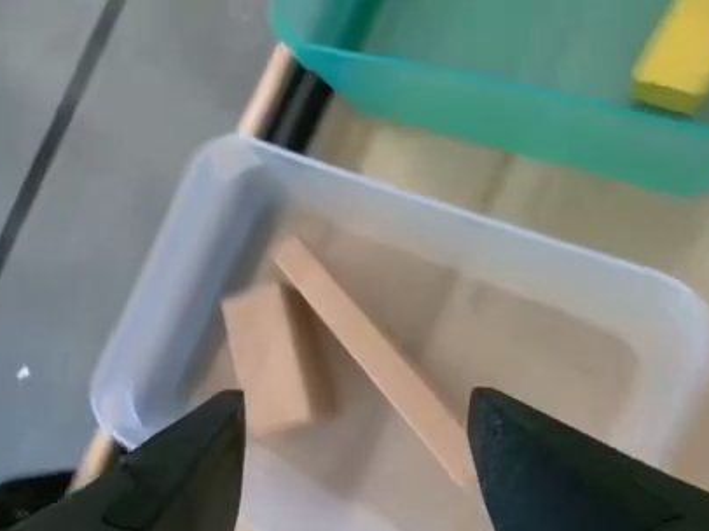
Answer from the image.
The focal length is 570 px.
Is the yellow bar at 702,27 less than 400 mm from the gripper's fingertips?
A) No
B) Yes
B) Yes
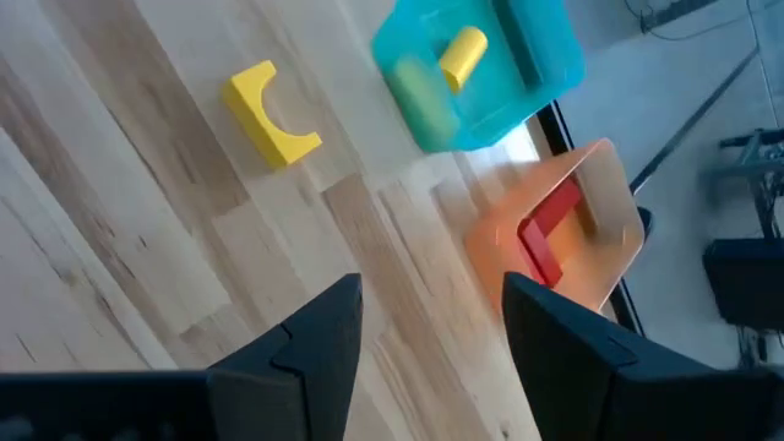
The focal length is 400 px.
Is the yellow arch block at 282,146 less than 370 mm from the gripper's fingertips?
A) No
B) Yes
B) Yes
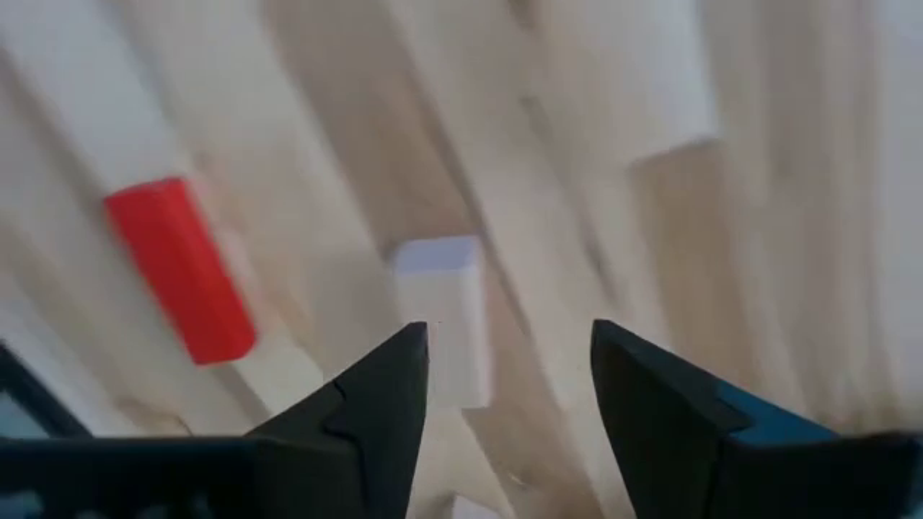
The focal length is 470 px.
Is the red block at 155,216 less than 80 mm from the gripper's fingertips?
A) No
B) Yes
A) No
